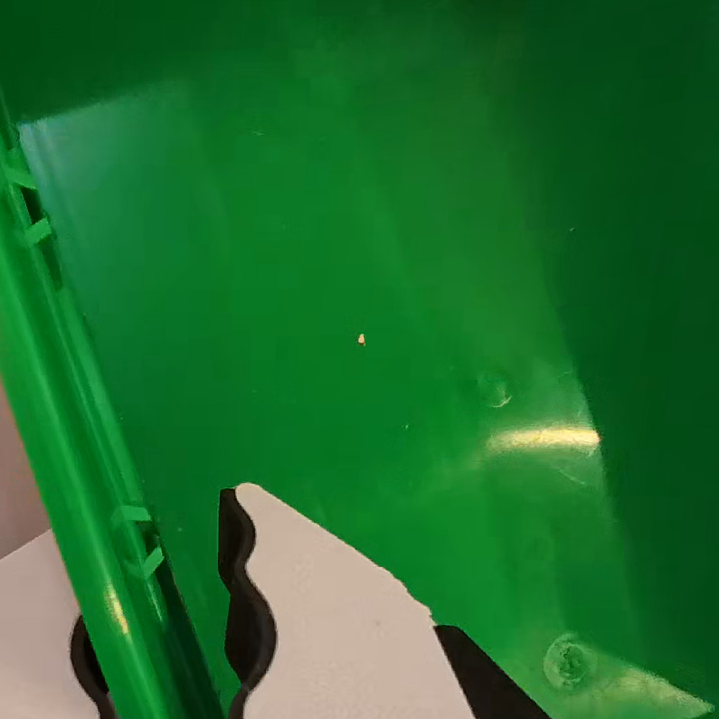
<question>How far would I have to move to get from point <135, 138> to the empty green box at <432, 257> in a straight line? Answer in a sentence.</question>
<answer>The estimated distance from the empty green box at <432, 257> to point <135, 138> is 3.0 inches.</answer>
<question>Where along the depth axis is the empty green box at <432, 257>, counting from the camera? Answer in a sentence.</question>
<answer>The empty green box at <432, 257> sits 7.9 inches from the camera.</answer>
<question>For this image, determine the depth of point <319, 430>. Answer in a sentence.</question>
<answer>By my estimate, point <319, 430> is 7.1 inches from the camera.</answer>
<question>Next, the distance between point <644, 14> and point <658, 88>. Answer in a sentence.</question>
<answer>The distance of point <644, 14> from point <658, 88> is about 0.7 inches.</answer>
